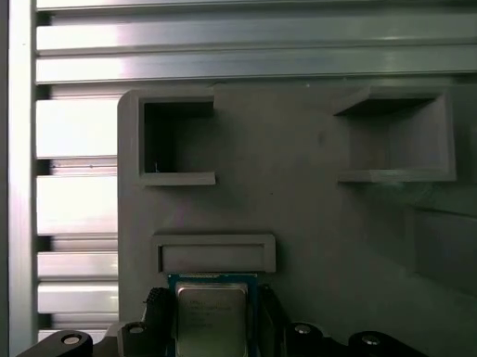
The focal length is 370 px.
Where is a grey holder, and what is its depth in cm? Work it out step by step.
Pixel: (400, 125)
Opposite edges: (349, 135), (452, 133)
Span in pixels = √((452 − 349)² + (135 − 133)²) = 103 px
True span ≈ 4.6 cm
Depth = focal length × true span ÷ span in pixels = 370 × 4.6 ÷ 103 = 16.5 cm
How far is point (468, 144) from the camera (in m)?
0.18
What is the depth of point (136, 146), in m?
0.14
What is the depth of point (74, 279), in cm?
19.0
